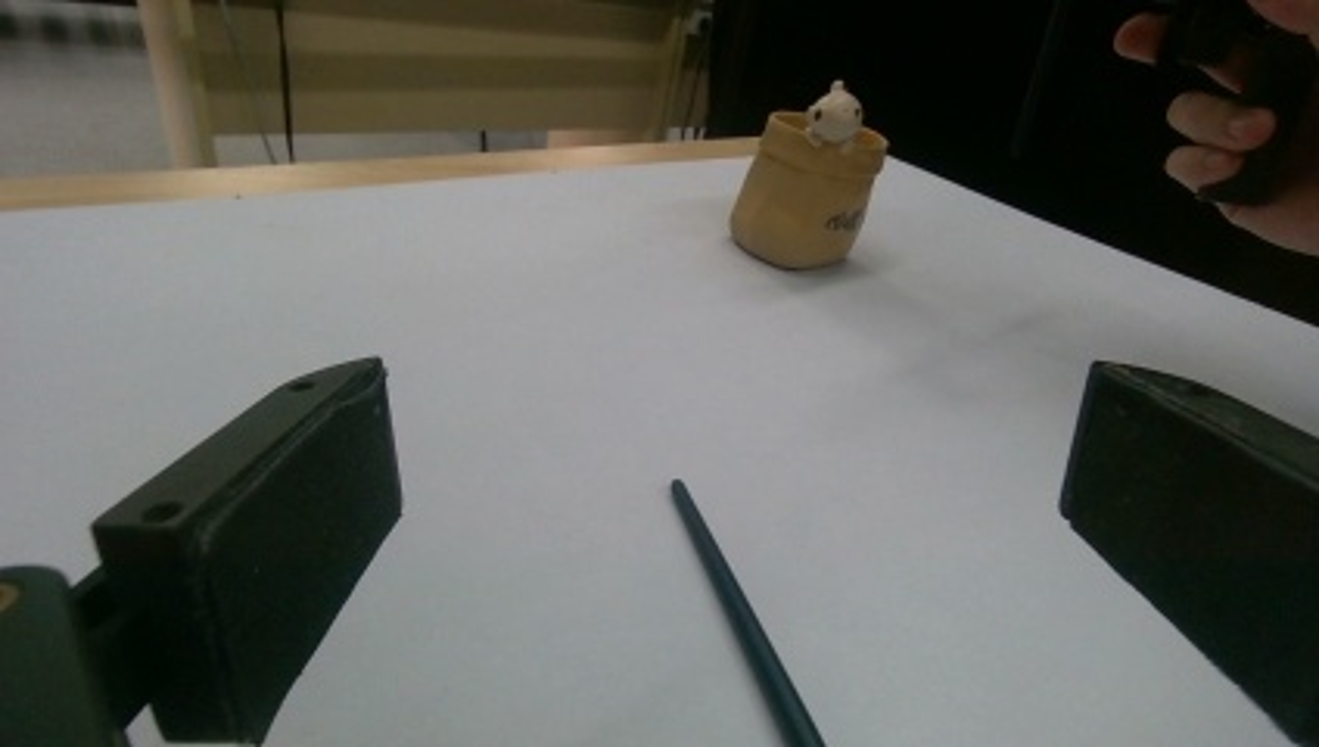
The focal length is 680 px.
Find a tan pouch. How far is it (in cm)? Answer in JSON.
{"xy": [804, 197], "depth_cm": 38.3}
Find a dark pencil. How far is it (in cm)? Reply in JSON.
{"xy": [729, 599], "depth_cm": 19.2}
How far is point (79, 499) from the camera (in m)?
0.184
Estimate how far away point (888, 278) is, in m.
0.426
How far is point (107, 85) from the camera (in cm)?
241.6
